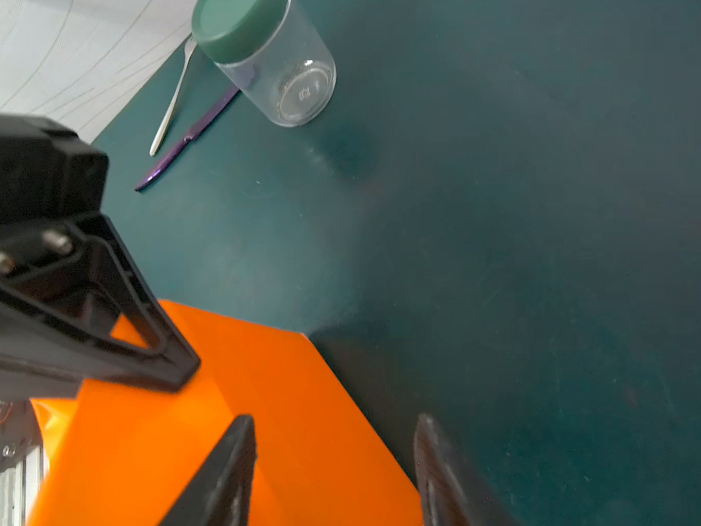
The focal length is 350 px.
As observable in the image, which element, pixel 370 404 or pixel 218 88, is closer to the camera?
pixel 370 404

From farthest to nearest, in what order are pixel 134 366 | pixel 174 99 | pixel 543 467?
1. pixel 174 99
2. pixel 543 467
3. pixel 134 366

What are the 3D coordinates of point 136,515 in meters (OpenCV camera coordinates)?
(-0.063, 0.069, 0.101)

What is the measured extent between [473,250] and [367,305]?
3.26 inches

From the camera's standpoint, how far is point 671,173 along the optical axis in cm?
21.5

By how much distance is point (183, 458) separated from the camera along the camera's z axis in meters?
0.120

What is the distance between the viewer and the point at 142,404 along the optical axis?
0.403 feet

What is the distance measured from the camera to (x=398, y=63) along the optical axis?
0.317 m

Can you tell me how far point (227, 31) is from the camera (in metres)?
0.239

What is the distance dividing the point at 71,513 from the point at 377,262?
0.697 feet

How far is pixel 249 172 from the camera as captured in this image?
1.160ft

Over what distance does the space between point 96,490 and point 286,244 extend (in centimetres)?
22.5

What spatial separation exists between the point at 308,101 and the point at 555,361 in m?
0.266

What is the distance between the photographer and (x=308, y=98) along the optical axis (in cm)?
30.9

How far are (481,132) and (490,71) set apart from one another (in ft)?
0.170

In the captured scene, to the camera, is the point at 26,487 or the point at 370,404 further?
the point at 26,487

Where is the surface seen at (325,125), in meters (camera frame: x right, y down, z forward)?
(-0.025, -0.126, 0.331)

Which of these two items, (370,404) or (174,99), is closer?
(370,404)

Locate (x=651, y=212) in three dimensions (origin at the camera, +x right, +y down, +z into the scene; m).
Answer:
(0.172, -0.028, 0.213)

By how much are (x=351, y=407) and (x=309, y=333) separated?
0.064 m

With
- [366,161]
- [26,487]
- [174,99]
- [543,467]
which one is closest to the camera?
[543,467]

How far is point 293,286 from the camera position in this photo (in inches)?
11.55

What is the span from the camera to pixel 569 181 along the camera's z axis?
234 mm
